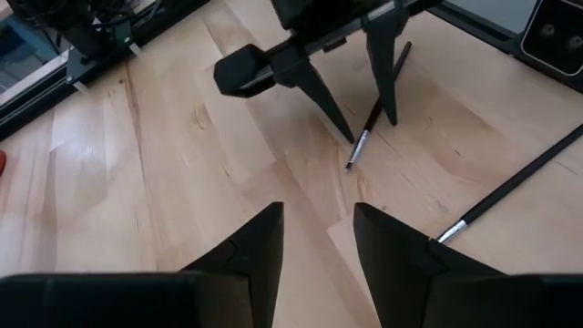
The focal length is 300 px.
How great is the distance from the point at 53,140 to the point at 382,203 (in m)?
0.47

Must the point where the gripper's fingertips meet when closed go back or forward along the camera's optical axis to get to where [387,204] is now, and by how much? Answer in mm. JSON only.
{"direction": "forward", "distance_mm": 96}

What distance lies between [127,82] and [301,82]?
0.34m

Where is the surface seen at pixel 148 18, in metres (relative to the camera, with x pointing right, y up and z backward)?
(-0.232, 0.236, -0.465)

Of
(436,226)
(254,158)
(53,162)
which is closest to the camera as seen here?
(436,226)

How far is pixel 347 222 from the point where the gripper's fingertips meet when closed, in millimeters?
105

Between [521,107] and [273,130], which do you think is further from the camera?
[273,130]

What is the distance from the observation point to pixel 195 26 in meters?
0.45

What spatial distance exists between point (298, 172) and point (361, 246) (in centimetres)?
15.1

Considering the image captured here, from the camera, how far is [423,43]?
0.884 feet

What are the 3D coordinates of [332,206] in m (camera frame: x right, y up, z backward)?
(0.028, -0.029, -0.220)

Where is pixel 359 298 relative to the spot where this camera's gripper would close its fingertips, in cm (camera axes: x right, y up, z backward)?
(3.0, -6.2, -7.2)

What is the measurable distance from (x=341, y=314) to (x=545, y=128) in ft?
0.59

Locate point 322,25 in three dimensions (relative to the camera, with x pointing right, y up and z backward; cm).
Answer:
(2.1, 10.4, -21.6)

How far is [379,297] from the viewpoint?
0.08 metres

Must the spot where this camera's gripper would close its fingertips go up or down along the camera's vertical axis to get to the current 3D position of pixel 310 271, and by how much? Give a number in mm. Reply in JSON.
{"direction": "down", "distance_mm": 52}

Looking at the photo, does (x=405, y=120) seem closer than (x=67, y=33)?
Yes

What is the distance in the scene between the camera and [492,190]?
0.19 metres

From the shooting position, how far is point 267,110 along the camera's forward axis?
11.70 inches

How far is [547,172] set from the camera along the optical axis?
7.08 inches

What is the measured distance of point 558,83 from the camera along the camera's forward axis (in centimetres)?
20.5

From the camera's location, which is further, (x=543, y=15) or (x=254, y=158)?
(x=254, y=158)

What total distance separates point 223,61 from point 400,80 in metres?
0.15

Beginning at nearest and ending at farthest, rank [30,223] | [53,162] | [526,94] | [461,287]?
1. [461,287]
2. [526,94]
3. [30,223]
4. [53,162]

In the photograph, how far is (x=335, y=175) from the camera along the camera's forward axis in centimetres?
23.2

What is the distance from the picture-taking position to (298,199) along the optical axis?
0.23m

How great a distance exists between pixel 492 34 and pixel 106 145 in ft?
1.42
